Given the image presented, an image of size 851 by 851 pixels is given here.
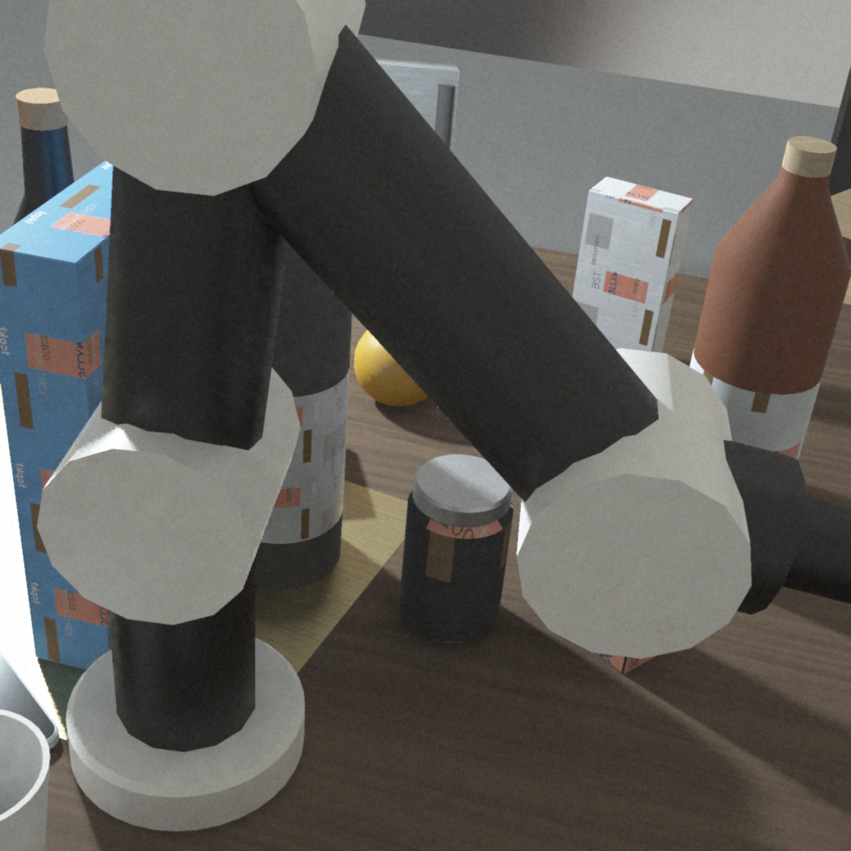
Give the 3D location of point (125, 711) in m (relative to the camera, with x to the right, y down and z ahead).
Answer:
(-0.165, 0.157, 0.675)

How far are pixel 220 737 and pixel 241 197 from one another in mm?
321

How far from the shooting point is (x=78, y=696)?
0.703m

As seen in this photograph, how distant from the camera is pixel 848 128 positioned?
12.245 feet

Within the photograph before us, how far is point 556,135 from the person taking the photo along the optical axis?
438.4cm

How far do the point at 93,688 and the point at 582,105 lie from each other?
4.300m

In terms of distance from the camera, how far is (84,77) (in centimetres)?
46.0

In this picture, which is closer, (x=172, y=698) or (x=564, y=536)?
(x=564, y=536)

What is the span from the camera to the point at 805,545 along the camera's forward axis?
1.873 feet

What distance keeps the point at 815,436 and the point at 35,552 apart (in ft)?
2.195

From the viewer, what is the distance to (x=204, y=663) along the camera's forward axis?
0.644 metres

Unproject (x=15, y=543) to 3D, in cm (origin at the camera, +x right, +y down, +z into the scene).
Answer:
(-28.9, 8.3, 86.8)

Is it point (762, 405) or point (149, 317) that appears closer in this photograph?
point (149, 317)

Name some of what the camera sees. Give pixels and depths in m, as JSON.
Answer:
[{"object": "box", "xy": [631, 261], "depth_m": 1.080}]

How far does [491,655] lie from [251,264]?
376 mm

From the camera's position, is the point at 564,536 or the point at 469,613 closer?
the point at 564,536

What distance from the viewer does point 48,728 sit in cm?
71.6

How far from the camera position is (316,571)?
0.852 m
